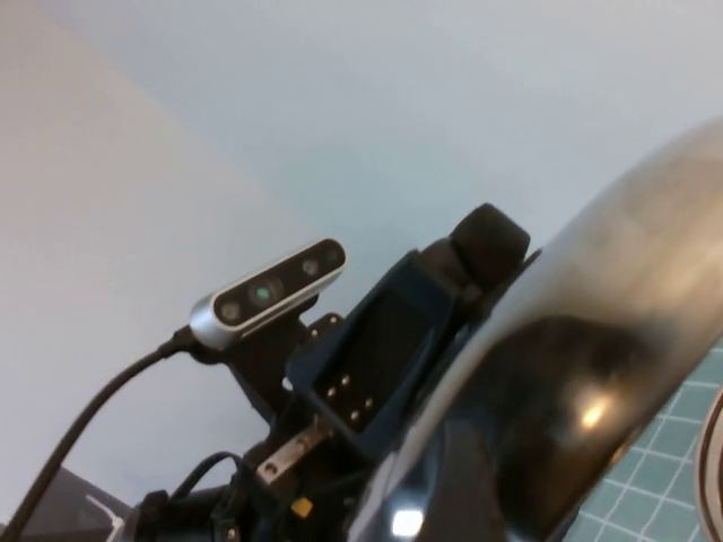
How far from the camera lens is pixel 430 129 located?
71.7cm

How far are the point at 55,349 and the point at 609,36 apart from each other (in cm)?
64.1

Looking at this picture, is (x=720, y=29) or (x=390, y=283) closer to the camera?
(x=390, y=283)

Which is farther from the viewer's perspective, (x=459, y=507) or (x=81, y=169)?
(x=81, y=169)

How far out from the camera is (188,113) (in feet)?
2.38

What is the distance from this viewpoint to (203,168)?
0.73 m

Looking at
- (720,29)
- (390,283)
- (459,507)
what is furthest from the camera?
(720,29)

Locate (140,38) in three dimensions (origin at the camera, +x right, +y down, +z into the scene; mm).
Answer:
(-220, -249, 695)

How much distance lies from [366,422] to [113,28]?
1.959 ft

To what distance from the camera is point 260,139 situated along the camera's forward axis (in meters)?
0.73

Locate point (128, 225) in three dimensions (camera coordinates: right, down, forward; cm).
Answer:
(-24.5, -6.4, 73.1)

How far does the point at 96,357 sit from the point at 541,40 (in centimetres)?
56.0

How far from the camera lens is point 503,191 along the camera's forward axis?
0.74m

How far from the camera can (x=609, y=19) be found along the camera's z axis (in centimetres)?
63.9

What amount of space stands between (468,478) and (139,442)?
731mm

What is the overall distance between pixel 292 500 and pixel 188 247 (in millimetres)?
526

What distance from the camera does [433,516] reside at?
8.6 cm

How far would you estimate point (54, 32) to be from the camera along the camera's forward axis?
68.5cm

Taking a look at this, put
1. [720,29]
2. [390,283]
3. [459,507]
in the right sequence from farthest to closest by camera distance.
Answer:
[720,29], [390,283], [459,507]

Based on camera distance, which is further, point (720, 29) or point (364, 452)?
point (720, 29)

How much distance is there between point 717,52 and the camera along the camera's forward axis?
2.068ft

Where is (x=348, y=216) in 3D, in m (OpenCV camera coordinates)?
(-0.012, -0.078, 0.764)

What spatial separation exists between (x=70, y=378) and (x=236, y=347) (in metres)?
0.52
